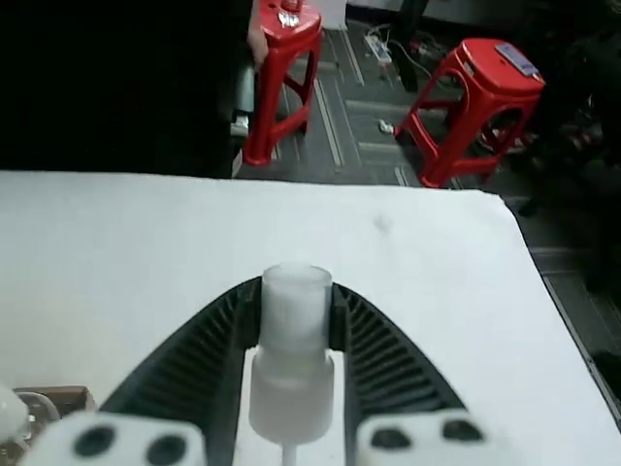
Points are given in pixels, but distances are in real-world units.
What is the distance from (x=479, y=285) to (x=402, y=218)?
0.124 meters

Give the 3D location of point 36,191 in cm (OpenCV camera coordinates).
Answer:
(-28.7, -3.6, 47.2)

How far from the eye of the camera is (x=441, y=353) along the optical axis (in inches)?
18.43

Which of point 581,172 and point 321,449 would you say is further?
point 581,172

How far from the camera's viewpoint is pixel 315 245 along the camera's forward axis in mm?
517

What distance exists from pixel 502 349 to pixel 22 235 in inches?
20.28

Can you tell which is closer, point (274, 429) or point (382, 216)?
point (274, 429)

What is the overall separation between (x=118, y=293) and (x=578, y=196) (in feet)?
6.399

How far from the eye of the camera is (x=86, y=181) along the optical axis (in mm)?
495

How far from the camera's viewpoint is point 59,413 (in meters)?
0.326

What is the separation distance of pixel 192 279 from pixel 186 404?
379 mm

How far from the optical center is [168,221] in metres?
0.486

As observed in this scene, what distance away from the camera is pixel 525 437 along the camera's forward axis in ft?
1.420

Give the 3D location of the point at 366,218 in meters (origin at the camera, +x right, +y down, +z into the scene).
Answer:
(0.079, -0.009, 0.562)

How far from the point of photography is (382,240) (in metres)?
0.546

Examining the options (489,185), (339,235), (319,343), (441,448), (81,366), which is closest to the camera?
(441,448)

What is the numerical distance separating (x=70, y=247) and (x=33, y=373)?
128 mm

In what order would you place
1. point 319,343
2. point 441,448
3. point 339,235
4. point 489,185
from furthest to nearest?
point 489,185 > point 339,235 > point 319,343 > point 441,448

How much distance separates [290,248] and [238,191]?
98 millimetres

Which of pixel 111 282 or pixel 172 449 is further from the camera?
pixel 111 282

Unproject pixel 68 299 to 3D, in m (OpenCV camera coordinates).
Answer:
(-0.218, 0.068, 0.407)

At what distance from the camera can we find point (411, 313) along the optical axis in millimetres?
491

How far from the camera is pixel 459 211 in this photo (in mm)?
605
